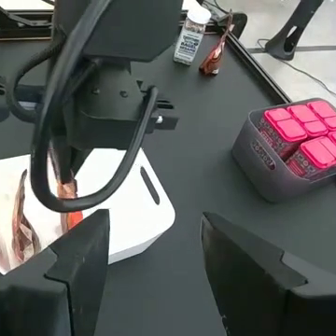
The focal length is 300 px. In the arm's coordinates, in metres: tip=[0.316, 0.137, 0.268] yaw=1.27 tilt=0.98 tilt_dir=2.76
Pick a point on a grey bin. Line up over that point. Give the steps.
Grey bin: at (260, 162)
Going straight down, the gripper lands at: (109, 330)
Gap right in the picture ≈ 0.224 m
Gap up in the picture ≈ 0.234 m
Picture right, in the arm's axes = (cos(yaw), sin(yaw)) = (cos(1.27), sin(1.27)) = (0.296, 0.955)
Picture up, in the arm's axes = (-sin(yaw), cos(yaw)) = (-0.955, 0.296)
Move = gap right × picture right + gap up × picture up = 0.224 × (0.296, 0.955) + 0.234 × (-0.955, 0.296) = (-0.157, 0.283) m
Target = tip + move = (0.316, 0.137) + (-0.157, 0.283) = (0.159, 0.420) m
Distance to move = √((-0.157)² + 0.283²) = 0.324 m
Already lined up (within 0.02 m)? 0.324 ≥ 0.02, so no
